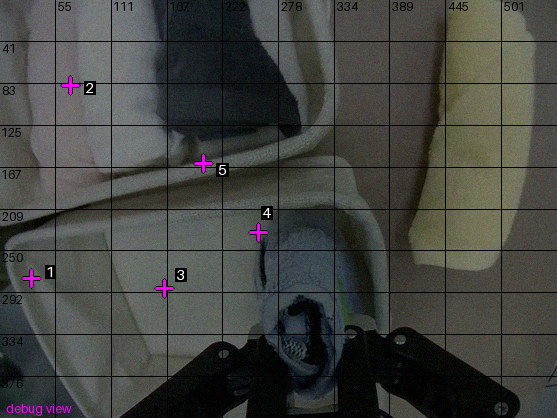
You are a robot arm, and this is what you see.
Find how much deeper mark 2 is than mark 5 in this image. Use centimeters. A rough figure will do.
6 cm farther.
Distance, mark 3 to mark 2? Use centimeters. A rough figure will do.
Somewhere around 23 cm.
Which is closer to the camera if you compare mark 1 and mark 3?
Mark 1 sits closer.
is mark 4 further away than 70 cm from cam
Nope
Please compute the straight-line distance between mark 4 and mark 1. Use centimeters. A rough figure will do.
22 cm or so.
